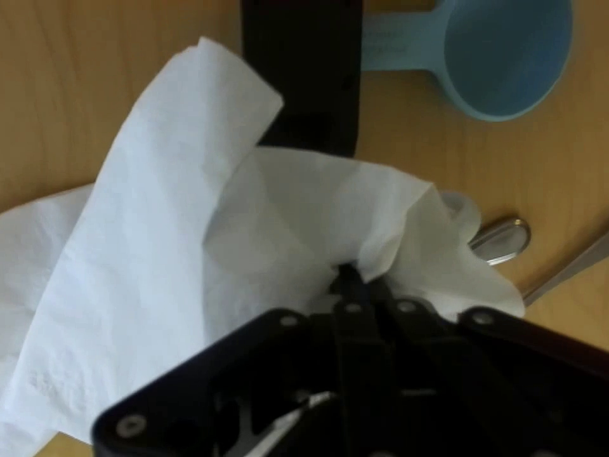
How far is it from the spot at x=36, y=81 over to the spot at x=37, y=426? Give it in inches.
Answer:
approximately 6.8 inches
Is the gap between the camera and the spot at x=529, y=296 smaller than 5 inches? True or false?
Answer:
false
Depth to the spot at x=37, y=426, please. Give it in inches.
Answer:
approximately 9.1 inches
